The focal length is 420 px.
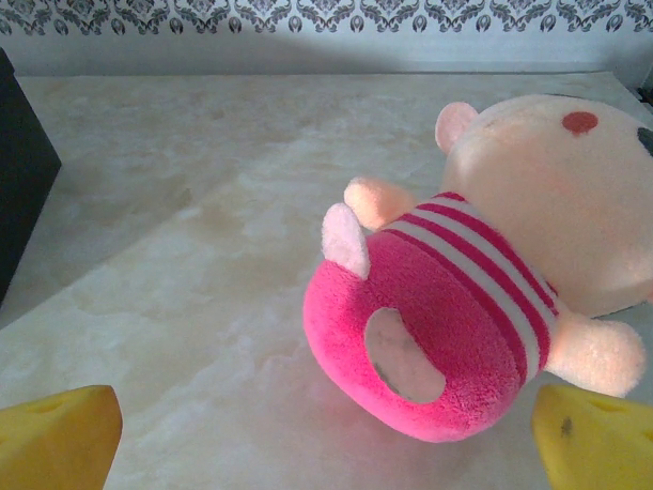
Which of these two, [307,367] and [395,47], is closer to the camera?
[307,367]

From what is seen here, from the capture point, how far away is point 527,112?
0.577 feet

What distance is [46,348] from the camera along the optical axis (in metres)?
0.206

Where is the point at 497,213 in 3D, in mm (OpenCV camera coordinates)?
(65, -12, 161)

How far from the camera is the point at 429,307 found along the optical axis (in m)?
0.137

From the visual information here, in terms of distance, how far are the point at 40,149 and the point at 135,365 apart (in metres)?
0.185

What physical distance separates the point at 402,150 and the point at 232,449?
0.783 ft

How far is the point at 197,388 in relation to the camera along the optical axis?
18.9 centimetres

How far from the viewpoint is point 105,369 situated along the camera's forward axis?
19.7 cm

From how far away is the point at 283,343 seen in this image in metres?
0.205

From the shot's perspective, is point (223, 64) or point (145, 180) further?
point (223, 64)

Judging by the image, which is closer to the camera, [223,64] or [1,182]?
[1,182]

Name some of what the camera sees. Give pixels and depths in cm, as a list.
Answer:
- plush toy [453, 319]: 13.6 cm

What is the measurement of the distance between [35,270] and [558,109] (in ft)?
0.934

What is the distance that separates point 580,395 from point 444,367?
0.050m

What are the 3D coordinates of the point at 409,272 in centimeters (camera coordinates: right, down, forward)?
(2.9, 0.9, 14.4)

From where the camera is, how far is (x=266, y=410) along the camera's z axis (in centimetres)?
18.2

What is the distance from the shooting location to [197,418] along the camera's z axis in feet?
0.590
